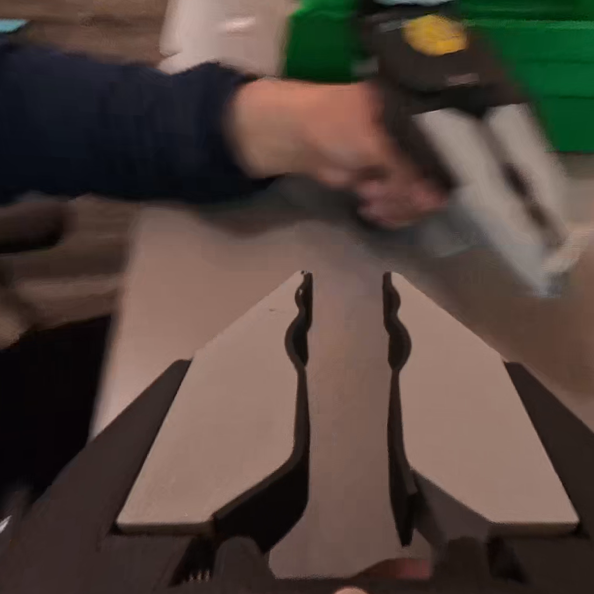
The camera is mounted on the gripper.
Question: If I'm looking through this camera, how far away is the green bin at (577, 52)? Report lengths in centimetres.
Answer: 29.4 centimetres

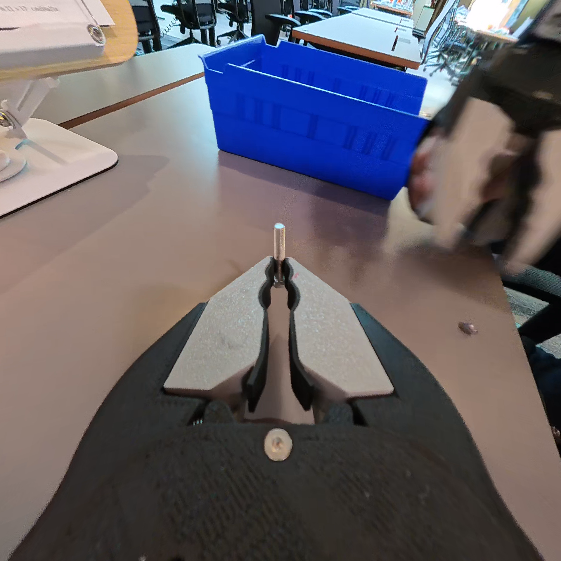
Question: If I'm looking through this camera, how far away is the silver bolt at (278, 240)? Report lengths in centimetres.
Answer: 12.5 centimetres

